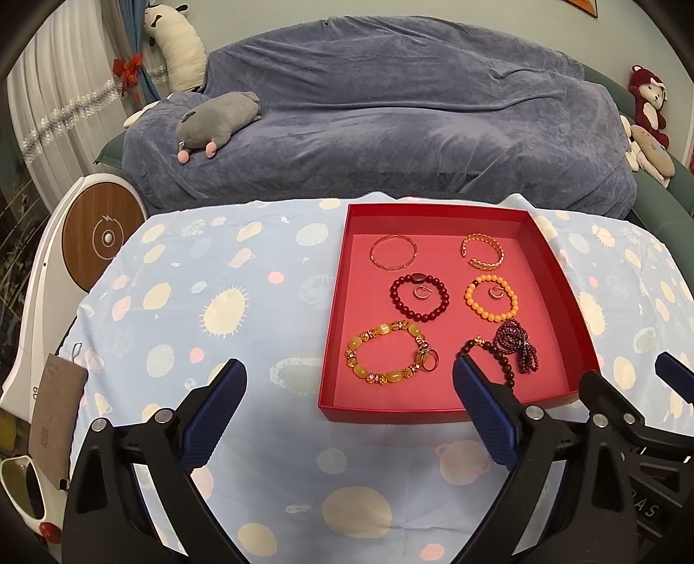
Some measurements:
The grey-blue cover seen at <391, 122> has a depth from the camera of 79.5cm.
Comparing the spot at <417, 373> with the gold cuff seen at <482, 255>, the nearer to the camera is the spot at <417, 373>.
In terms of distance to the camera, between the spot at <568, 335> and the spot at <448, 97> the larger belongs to the spot at <448, 97>.
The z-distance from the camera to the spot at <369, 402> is 20.9cm.
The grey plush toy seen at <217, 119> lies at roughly 78.4cm from the camera.
